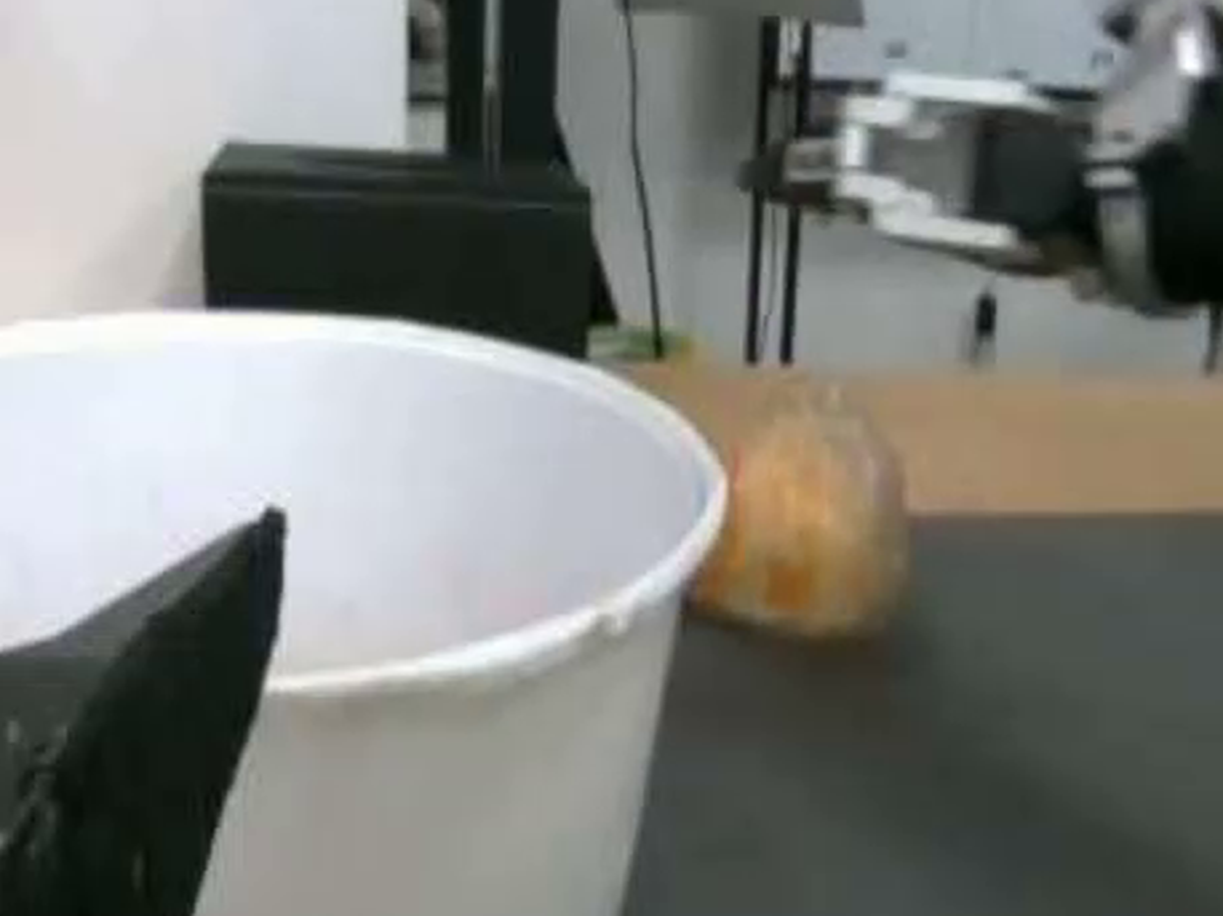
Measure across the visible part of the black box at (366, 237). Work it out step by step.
Real size ≈ 20.0 cm
Edge pixels: (204, 219), (591, 264)
Apparent size = √((591 − 204)² + (264 − 219)²) = 390 px
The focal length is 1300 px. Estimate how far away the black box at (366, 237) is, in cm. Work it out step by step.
Distance = focal length × real size / apparent size = 1300 × 20.0 / 390 = 66.7 cm
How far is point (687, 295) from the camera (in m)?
3.128
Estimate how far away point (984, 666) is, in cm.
49.6
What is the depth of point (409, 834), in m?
0.249
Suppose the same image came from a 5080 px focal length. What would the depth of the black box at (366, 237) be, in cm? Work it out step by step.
Distance = focal length × real size / apparent size = 5080 × 20.0 / 390 = 260.5 cm
